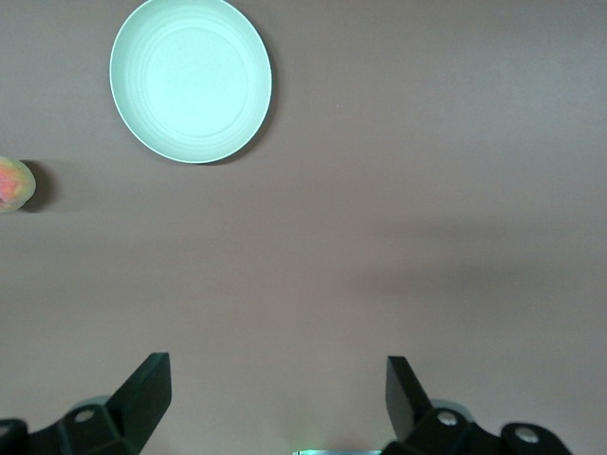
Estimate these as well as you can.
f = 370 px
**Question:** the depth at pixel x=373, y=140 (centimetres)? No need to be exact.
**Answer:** Roughly 55cm.

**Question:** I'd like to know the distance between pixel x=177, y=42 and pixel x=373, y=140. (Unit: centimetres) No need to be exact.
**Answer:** Roughly 31cm.

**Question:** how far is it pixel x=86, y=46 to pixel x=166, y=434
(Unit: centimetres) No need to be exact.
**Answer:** Roughly 66cm.

